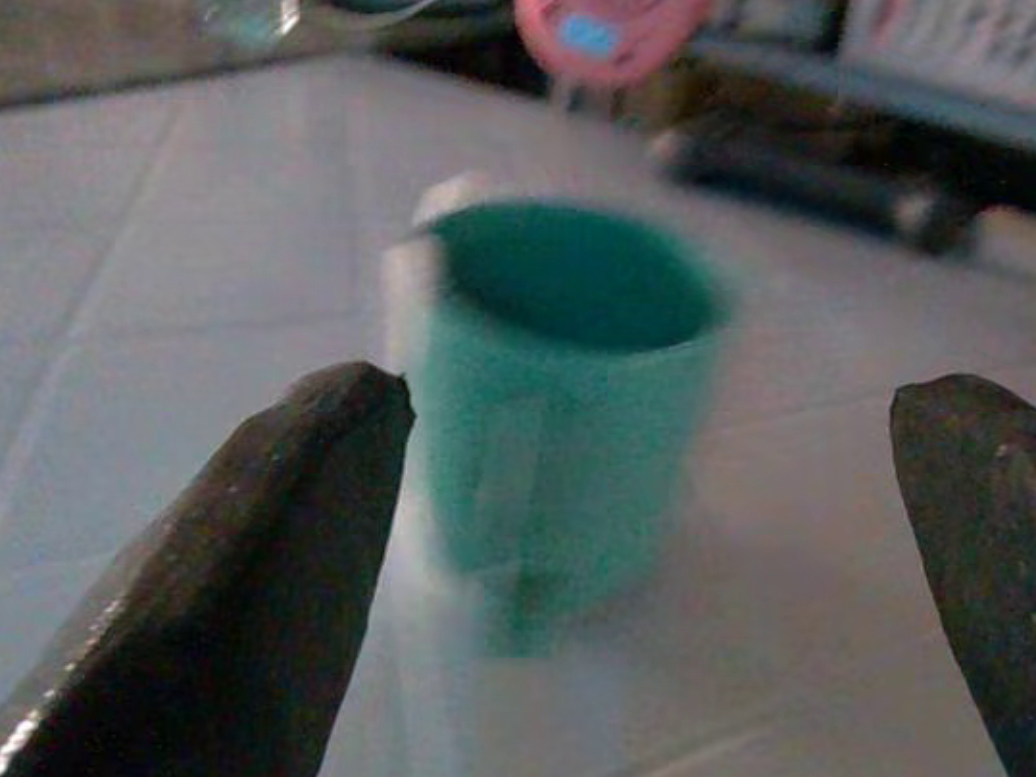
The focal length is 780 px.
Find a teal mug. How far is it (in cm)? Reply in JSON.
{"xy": [562, 379], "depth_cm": 14.8}
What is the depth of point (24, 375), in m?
0.257
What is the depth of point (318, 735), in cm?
7.5
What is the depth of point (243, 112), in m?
0.513
